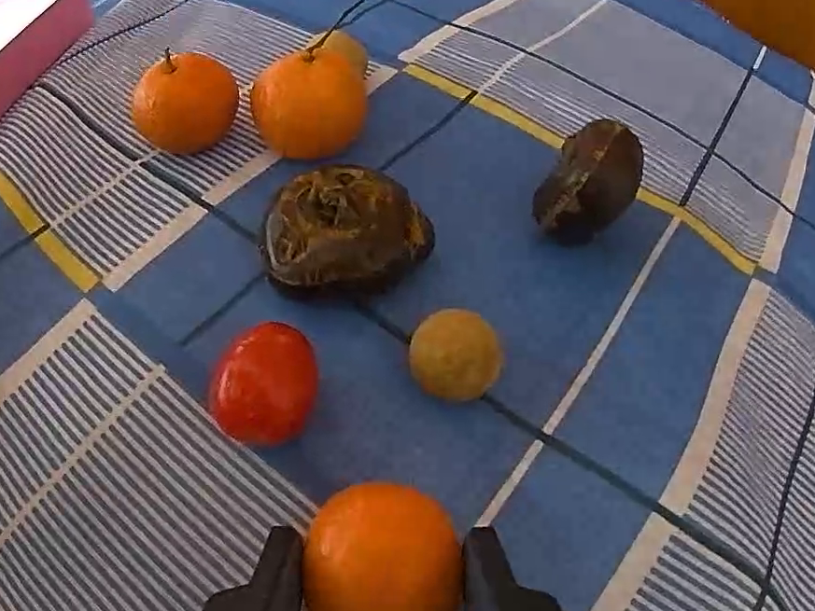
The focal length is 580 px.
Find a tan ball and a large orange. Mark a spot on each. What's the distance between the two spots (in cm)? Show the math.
Tan ball: pixel (454, 354), depth ≈ 14.1 cm
Large orange: pixel (382, 573), depth ≈ 10.5 cm
Difference in the image plane ≈ 4.7 cm
Depth difference = 14.1 - 10.5 = 3.6 cm
Distance = √(difference in the image plane² + depth difference²) = √(4.7² + 3.6²) = 5.9 cm
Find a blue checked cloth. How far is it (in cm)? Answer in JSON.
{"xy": [720, 393], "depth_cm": 15.4}
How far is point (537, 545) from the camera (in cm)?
13.6
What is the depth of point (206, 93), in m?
0.171
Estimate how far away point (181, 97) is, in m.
0.168
